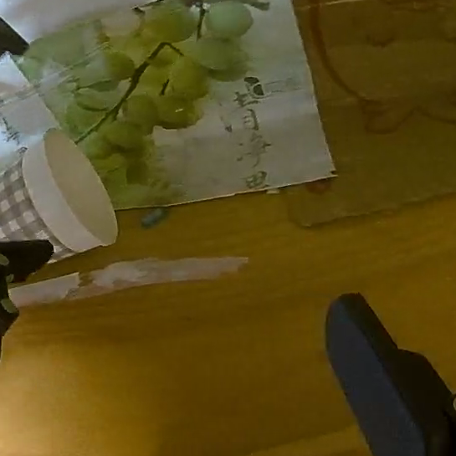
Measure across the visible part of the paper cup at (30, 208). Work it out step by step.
Real size ≈ 5.4 cm
Edges: (1, 173), (68, 254)
Apparent size = sqrt((68 - 1)^2 + (254 - 173)^2) = 105 px
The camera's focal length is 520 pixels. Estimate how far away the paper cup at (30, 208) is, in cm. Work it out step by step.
Distance from the camera = focal length * real size / apparent size = 520 * 5.4 / 105 = 26.7 cm
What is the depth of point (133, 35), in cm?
27.0
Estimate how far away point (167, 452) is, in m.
0.194
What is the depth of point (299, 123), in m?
0.299
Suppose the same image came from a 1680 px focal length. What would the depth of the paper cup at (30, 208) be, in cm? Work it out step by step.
Distance from the camera = focal length * real size / apparent size = 1680 * 5.4 / 105 = 86.4 cm
